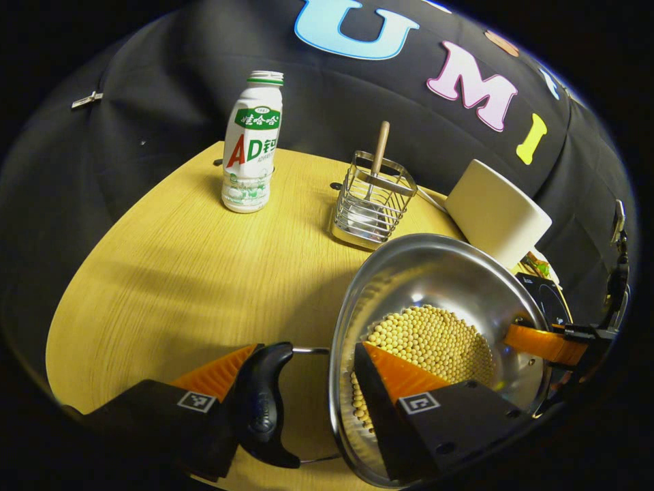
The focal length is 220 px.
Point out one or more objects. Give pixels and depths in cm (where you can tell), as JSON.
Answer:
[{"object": "steel pot", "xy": [421, 279], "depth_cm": 21.8}, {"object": "wire utensil basket", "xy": [369, 209]}, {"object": "milk bottle", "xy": [251, 143], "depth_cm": 19.0}]

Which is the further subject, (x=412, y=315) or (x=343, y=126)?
(x=343, y=126)

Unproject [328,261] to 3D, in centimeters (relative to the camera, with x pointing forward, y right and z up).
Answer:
(24.0, 0.2, -2.0)

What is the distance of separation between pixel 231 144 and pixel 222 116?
362mm

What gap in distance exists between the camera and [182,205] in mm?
232

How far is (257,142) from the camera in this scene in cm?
19.2

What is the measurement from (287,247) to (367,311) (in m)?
0.114

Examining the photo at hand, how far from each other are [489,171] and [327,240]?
1.240ft

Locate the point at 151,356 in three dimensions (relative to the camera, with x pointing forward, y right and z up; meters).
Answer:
(0.103, -0.130, -0.094)

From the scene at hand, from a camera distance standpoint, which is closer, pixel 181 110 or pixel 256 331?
pixel 256 331

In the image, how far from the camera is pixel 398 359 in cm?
10.9

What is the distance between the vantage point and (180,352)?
0.387ft

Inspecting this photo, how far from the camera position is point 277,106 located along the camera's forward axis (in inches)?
6.97

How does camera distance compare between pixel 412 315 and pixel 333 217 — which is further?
pixel 333 217

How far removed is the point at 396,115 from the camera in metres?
0.495

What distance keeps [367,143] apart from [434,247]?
1.600ft

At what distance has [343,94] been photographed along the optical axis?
1.447ft

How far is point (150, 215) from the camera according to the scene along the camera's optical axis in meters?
0.200
